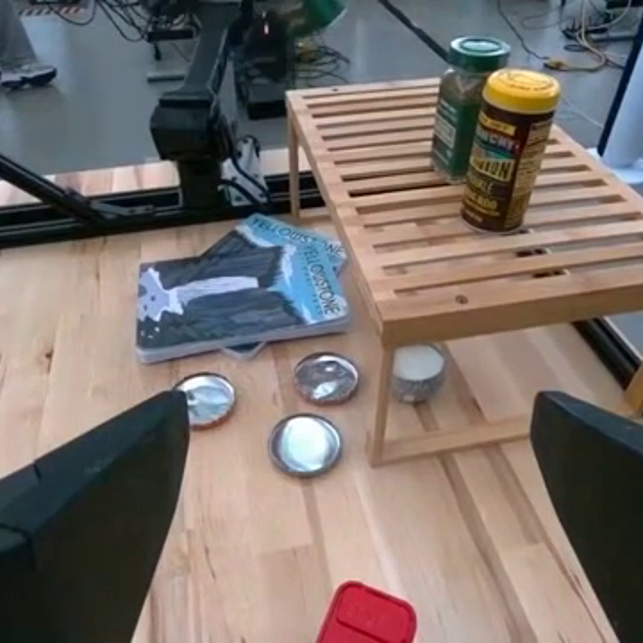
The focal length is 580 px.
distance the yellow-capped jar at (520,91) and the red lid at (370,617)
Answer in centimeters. approximately 33.3cm
